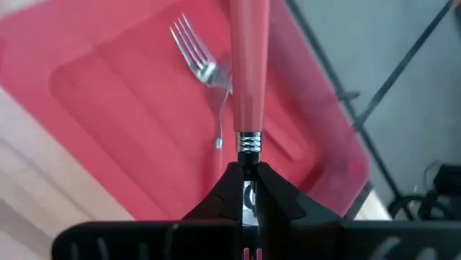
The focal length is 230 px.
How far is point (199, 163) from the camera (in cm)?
21.9
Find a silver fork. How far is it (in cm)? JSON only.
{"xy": [210, 72], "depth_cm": 22.4}
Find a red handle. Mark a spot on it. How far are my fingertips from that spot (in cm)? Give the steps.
Where the fingertips would meet: pixel (251, 171), depth: about 10.9 cm
Red handle: pixel (255, 33), depth: about 9.4 cm
Forward = object depth - fingertip depth = 9.4 - 10.9 = -1.5 cm
Right of the fingertips: about 0.0 cm
Down from the fingertips: about -5.8 cm
Distance = sqrt(forward^2 + right^2 + down^2) = sqrt((-1.5)^2 + 0.0^2 + (-5.8)^2) = 6.0 cm
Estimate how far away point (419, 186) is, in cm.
192.6
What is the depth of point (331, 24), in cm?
152.5
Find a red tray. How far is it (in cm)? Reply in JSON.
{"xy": [96, 75], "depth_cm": 18.6}
